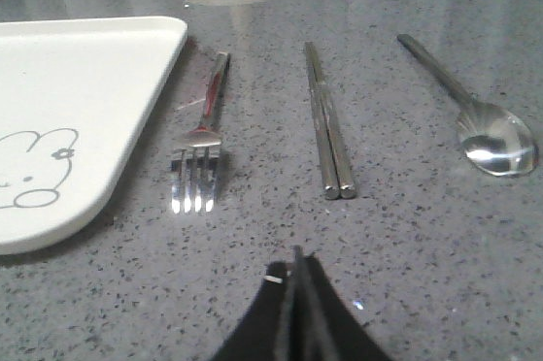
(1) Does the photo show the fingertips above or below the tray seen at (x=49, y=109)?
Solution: Below.
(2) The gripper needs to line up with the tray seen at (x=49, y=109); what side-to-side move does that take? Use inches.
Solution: 6.0 in to the left.
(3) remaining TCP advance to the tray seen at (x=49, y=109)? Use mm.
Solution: 195 mm.
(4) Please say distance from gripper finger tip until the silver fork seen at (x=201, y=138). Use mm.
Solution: 140 mm.
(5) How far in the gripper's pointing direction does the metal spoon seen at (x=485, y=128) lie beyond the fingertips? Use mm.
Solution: 145 mm.
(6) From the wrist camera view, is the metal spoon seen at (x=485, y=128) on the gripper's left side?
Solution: No.
